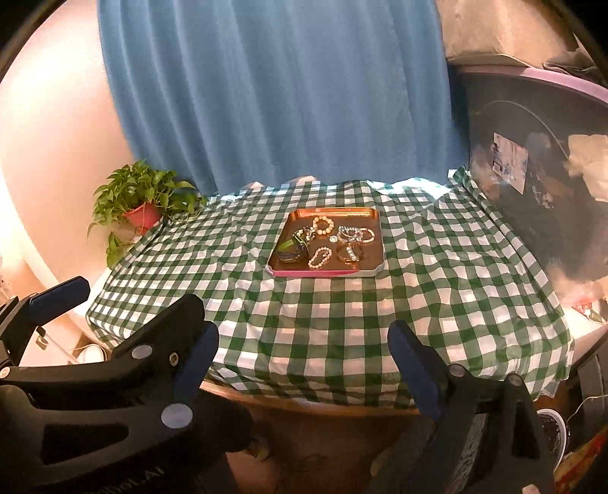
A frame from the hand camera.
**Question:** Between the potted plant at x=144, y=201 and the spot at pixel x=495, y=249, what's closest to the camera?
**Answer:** The spot at pixel x=495, y=249

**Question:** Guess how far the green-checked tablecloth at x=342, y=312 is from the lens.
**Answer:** About 0.403 m

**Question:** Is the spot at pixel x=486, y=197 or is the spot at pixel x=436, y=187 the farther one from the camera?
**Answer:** The spot at pixel x=436, y=187

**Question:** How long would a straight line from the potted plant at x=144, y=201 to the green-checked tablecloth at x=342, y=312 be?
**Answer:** About 0.778 m

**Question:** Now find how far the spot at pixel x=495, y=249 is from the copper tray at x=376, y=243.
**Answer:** About 0.309 m

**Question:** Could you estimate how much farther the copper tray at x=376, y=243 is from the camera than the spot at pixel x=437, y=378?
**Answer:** About 0.460 m

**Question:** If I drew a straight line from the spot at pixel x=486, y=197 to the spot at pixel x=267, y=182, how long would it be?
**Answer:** About 0.764 m

